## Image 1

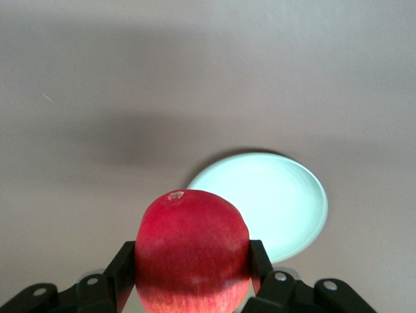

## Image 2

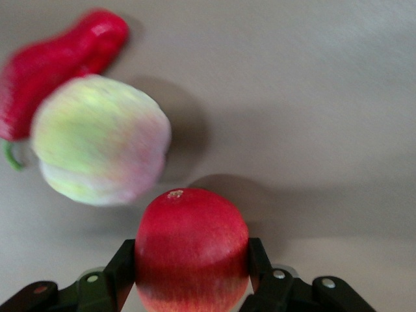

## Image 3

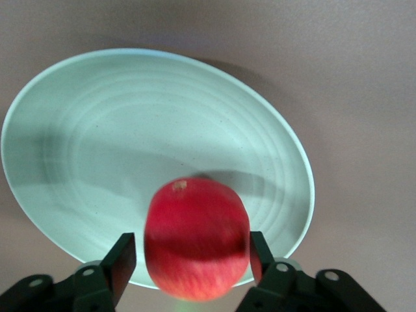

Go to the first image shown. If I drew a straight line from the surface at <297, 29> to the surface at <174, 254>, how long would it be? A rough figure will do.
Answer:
277 millimetres
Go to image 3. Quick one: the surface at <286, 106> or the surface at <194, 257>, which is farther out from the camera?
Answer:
the surface at <286, 106>
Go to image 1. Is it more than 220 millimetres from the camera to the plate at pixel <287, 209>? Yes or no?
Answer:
yes
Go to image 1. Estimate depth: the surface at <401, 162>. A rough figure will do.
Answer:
365 millimetres
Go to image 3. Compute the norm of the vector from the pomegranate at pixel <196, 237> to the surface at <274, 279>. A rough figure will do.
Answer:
44 millimetres
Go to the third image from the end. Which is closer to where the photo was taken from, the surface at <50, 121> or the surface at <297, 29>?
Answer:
the surface at <297, 29>
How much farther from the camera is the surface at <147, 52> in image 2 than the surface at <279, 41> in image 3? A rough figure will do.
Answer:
35 millimetres
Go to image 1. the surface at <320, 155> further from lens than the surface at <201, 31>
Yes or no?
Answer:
yes
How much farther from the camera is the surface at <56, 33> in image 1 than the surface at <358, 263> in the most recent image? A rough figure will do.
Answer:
72 millimetres
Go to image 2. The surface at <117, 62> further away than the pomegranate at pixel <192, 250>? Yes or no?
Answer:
yes
